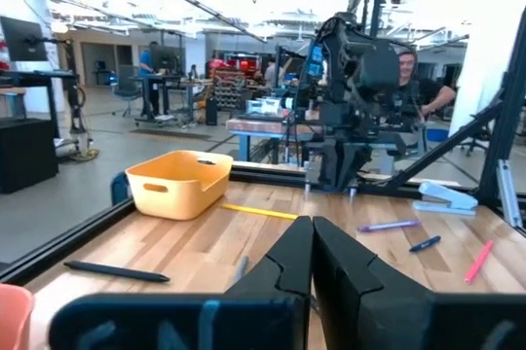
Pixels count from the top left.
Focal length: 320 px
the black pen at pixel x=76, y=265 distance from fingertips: 425 millimetres
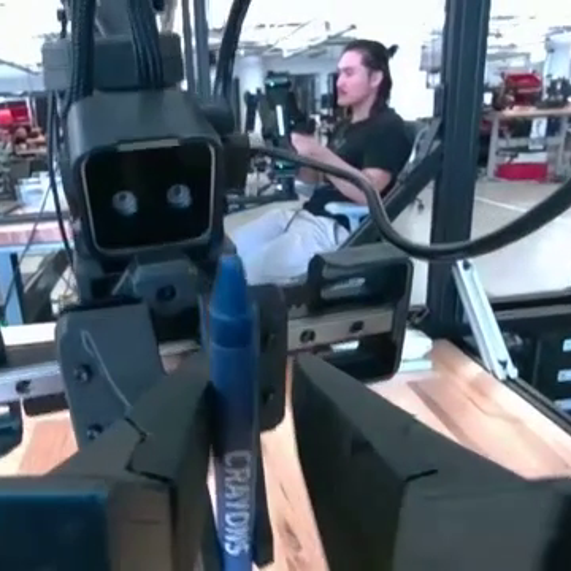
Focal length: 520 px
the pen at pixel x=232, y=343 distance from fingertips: 26 millimetres
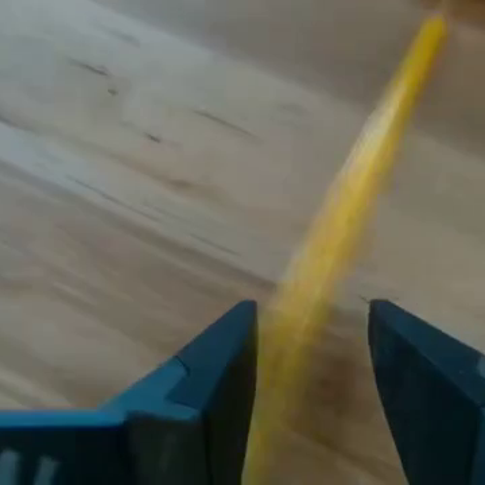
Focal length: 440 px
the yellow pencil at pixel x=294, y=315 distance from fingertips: 11 millimetres
